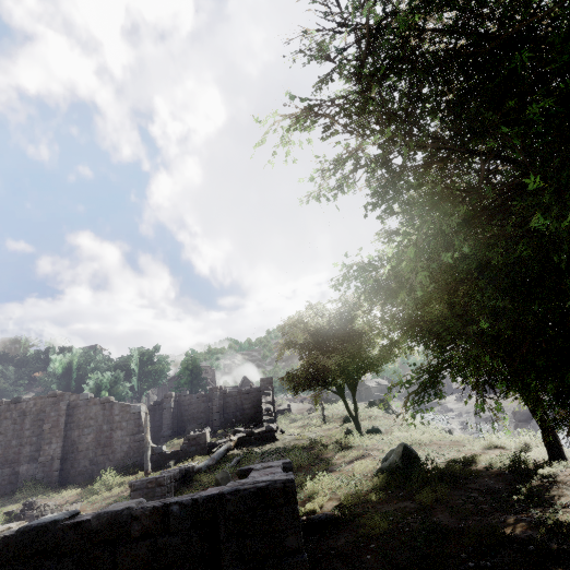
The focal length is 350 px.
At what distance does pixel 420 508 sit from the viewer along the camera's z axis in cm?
1025

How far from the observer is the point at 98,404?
2586 centimetres

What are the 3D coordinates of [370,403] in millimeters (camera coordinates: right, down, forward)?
(8722, 11812, 35032)

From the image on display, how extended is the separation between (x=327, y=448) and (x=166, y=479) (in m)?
8.62

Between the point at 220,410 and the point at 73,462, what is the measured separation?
12578 millimetres

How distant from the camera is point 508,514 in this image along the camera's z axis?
857 centimetres

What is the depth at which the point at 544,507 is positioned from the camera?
29.6ft

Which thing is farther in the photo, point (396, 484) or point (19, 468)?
point (19, 468)

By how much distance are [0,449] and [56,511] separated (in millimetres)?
11387

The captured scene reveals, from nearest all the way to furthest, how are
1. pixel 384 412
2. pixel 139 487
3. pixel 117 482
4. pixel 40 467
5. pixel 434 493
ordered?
pixel 434 493, pixel 139 487, pixel 117 482, pixel 40 467, pixel 384 412

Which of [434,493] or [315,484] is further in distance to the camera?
[315,484]

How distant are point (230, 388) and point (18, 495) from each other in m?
55.5

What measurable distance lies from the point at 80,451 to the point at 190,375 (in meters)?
27.7

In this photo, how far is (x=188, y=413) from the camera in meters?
34.5

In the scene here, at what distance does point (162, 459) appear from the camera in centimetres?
2459

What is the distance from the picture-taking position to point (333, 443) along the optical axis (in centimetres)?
2148

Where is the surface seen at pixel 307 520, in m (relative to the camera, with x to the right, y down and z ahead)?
(0.72, 7.05, 10.78)

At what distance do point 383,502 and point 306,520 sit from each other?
8.52 ft

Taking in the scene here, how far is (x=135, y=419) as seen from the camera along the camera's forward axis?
83.7 ft

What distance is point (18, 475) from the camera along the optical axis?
2414 centimetres

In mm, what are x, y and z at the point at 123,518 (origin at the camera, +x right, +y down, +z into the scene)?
(-2660, 3884, 6183)

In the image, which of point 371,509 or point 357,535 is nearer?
point 357,535

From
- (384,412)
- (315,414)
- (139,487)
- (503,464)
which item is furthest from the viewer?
(315,414)
